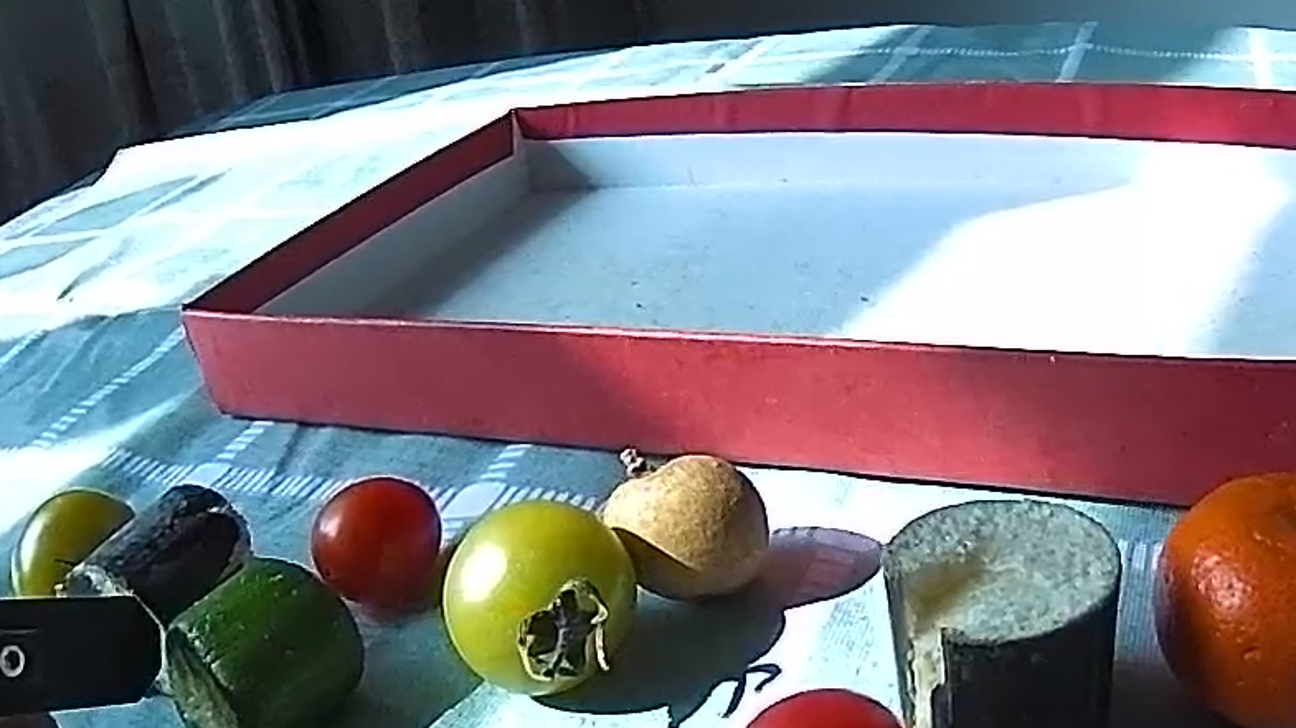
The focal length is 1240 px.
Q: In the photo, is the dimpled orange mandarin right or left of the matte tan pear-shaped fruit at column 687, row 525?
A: Right.
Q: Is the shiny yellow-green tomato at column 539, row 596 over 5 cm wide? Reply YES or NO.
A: NO.
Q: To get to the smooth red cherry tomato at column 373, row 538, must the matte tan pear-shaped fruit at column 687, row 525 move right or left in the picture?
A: Left.
